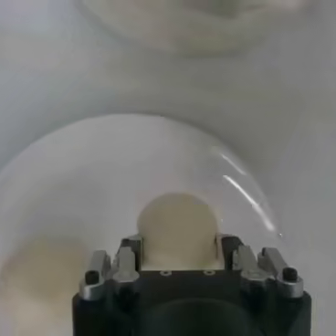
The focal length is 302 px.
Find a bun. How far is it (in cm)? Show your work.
Pixel: (178, 220)
Opposite edges: (142, 237), (217, 228)
Apparent size = √((217 - 142)² + (237 - 228)²) = 76 px
True size ≈ 5.4 cm
Distance from the camera = focal length · true size / apparent size = 302 · 5.4 / 76 = 21.5 cm
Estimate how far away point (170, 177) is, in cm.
28.9
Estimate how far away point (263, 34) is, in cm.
31.7
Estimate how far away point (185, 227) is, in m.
0.214
